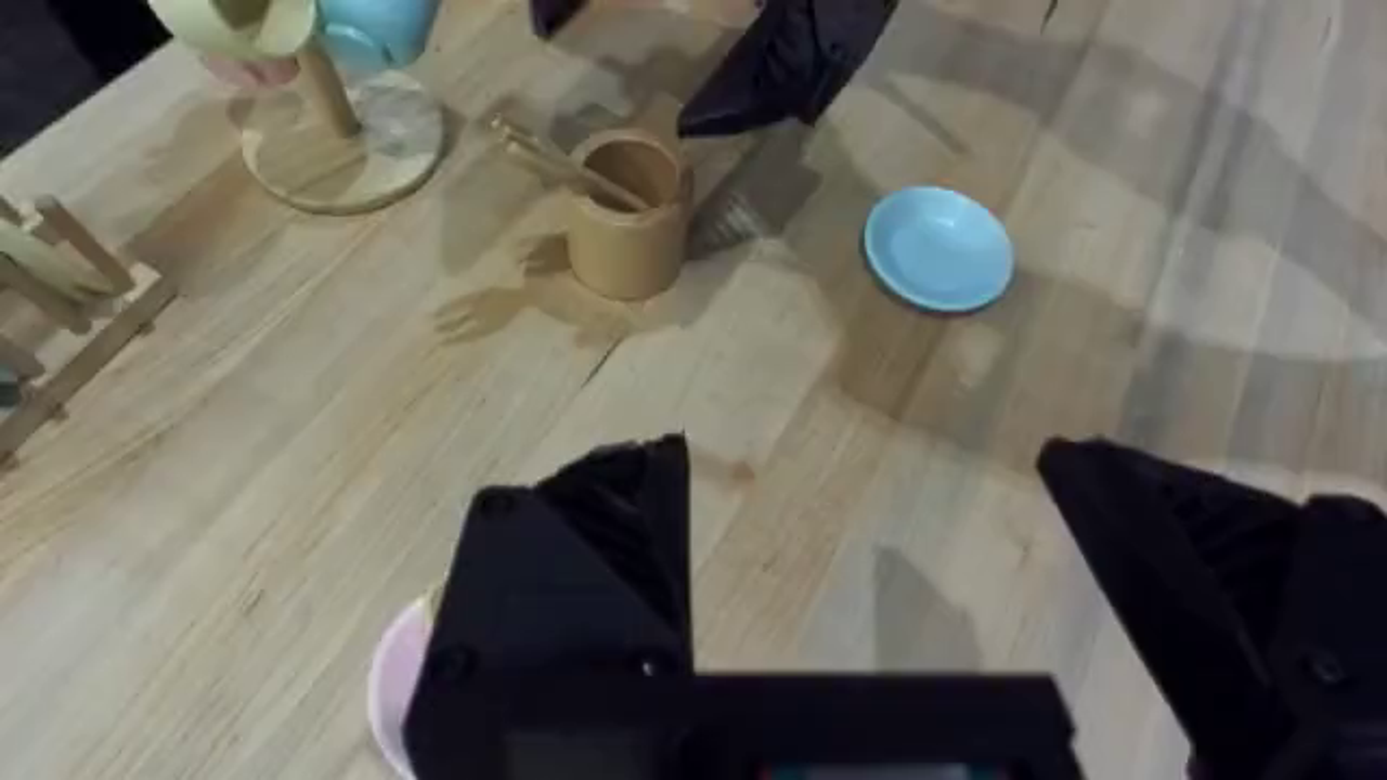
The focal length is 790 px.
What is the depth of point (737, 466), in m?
0.357
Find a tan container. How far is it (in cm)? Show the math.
Location: (623, 241)
Edge pixels: (625, 300), (633, 131)
Apparent size = √((633 − 625)² + (300 − 131)²) = 169 px
Physical size ≈ 7.8 cm
Depth = focal length × physical size / apparent size = 790 × 7.8 / 169 = 36.5 cm
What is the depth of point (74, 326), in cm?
33.4
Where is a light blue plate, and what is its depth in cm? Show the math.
Location: (937, 241)
Edge pixels: (865, 249), (1010, 249)
Apparent size = 1010 − 865 = 145 px
Physical size ≈ 7.9 cm
Depth = focal length × physical size / apparent size = 790 × 7.9 / 145 = 43.0 cm
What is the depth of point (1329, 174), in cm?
47.8
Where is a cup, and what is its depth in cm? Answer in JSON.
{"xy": [382, 46], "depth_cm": 33.4}
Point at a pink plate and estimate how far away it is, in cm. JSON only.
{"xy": [402, 648], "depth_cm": 30.0}
